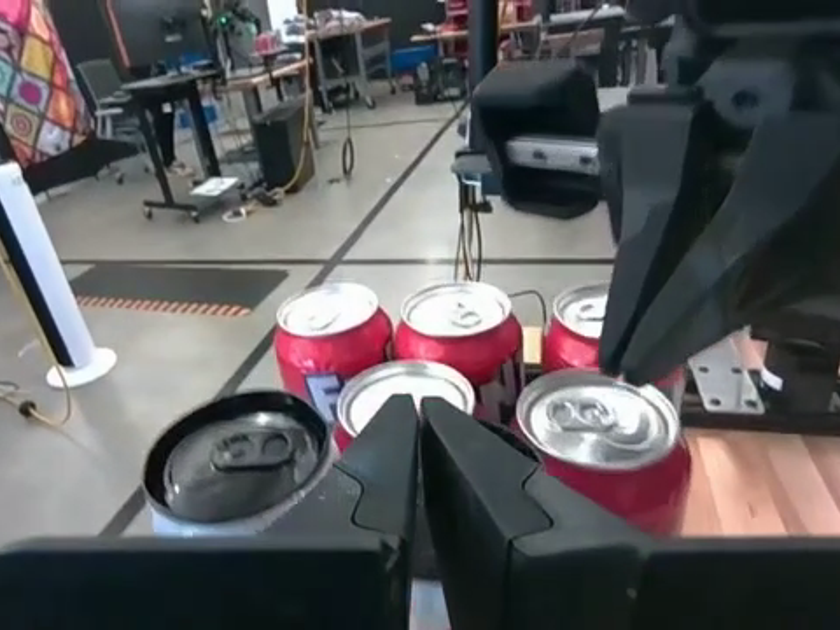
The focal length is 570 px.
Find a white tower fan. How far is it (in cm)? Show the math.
Pixel: (37, 272)
Edges: (8, 163), (87, 383)
Size in the image = √((87 - 8)² + (383 - 163)²) = 234 px
Actual size ≈ 92.9 cm
Depth = focal length · actual size / size in the image = 570 · 92.9 / 234 = 226.3 cm
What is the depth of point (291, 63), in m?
4.76
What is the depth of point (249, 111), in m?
4.26
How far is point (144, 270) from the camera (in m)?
3.36
